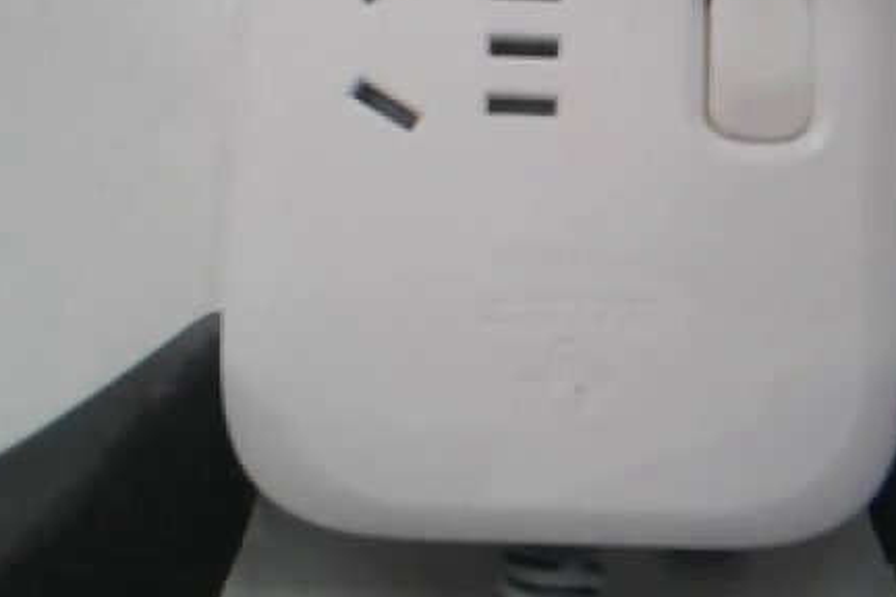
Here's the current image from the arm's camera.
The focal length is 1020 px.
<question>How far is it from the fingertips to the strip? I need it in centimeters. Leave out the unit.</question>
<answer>3.1</answer>
